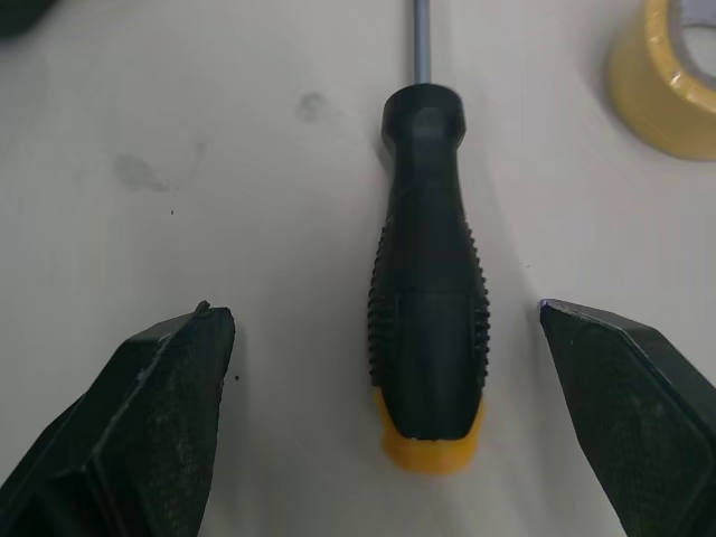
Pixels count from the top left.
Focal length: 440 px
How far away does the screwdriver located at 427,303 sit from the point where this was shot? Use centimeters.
Looks like 8.5 centimeters.
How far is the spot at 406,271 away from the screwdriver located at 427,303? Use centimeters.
That's roughly 0.8 centimeters.
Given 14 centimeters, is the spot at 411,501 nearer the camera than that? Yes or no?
yes
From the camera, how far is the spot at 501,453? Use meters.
It's roughly 0.099 meters from the lens.
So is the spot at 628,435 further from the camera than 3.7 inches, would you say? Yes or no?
no
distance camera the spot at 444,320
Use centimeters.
Its depth is about 8.4 centimeters.
